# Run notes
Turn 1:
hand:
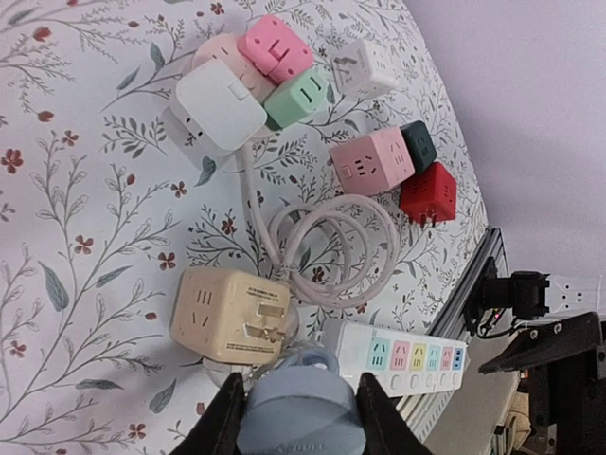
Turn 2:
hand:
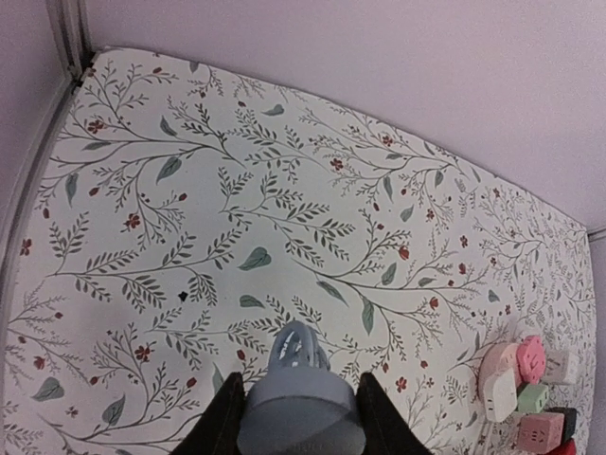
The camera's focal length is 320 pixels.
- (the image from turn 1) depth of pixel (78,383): 165 millimetres
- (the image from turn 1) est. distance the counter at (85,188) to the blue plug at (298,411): 200 millimetres
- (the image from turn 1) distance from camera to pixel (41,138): 169 millimetres
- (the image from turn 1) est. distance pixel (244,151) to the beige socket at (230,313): 145 millimetres
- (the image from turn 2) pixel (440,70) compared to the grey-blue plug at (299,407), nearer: the grey-blue plug at (299,407)
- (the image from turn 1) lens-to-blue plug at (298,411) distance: 73 millimetres
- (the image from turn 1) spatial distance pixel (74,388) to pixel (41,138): 173 millimetres
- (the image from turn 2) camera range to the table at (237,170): 310 millimetres
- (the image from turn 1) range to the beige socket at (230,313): 180 millimetres
